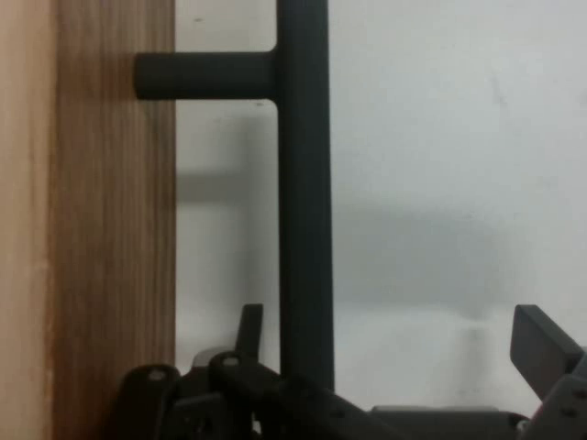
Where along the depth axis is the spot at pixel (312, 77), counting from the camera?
Approximately 5.3 inches.
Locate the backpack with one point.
This image doesn't seem to have a backpack in it.
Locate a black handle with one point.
(303, 183)
